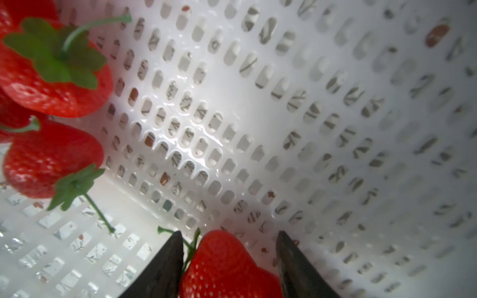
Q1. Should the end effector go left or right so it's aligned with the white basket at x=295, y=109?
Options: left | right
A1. right

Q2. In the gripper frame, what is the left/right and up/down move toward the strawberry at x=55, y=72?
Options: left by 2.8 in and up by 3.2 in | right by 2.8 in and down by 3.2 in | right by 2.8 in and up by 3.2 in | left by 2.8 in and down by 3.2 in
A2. left by 2.8 in and up by 3.2 in

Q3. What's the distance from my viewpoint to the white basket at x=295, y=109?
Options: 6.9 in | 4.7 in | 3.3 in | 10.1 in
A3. 3.3 in

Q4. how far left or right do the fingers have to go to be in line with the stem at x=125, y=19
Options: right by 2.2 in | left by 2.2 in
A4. left by 2.2 in

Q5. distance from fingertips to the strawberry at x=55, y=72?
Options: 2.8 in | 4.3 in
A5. 4.3 in

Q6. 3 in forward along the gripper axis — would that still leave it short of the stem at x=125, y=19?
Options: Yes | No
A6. No

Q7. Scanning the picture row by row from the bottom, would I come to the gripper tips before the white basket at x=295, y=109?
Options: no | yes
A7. yes

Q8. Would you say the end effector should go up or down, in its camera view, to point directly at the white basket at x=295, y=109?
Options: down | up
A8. up

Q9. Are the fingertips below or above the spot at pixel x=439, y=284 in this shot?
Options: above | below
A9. above

